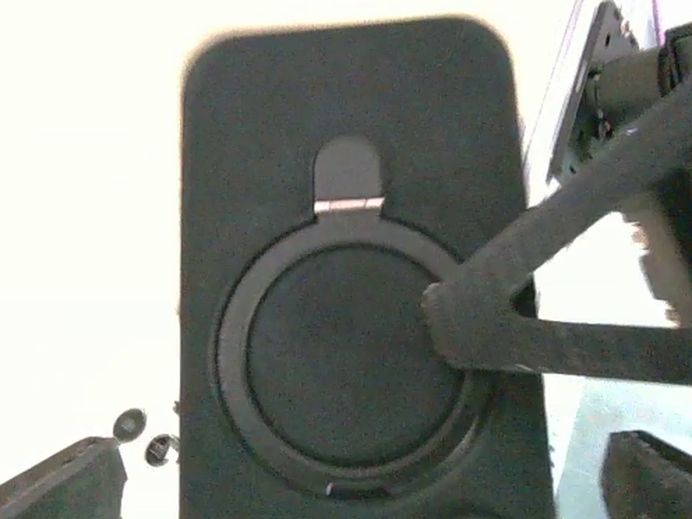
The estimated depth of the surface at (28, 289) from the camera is 0.21 metres.
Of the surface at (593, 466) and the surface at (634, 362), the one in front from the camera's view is the surface at (634, 362).
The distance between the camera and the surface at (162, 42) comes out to 0.25 metres.
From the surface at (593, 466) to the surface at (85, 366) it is 0.42 metres.
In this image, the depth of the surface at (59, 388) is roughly 0.22 metres.
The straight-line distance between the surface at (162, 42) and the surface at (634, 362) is 0.24 metres.
